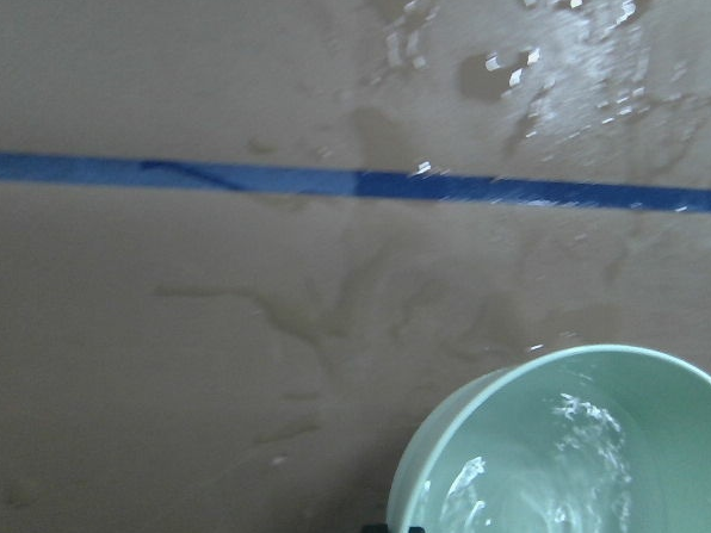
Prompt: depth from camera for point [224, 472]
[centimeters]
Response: Around 18 centimeters.

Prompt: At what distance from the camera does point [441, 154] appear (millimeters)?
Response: Looks like 207 millimeters.

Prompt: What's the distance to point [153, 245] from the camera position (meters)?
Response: Around 0.19 meters.

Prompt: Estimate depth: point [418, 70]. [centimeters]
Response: The depth is 21 centimeters.

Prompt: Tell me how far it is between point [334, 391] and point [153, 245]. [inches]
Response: It's about 3 inches.

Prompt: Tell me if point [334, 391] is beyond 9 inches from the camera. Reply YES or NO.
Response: NO

